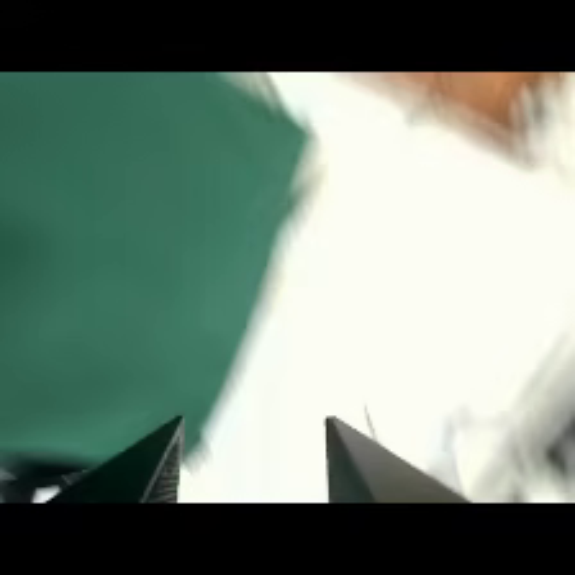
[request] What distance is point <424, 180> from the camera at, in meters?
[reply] 0.44 m.
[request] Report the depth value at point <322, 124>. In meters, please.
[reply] Maybe 0.35 m.
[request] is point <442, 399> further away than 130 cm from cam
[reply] no
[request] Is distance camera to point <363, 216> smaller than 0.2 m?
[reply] no
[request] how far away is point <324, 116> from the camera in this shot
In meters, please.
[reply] It's 0.34 m away.
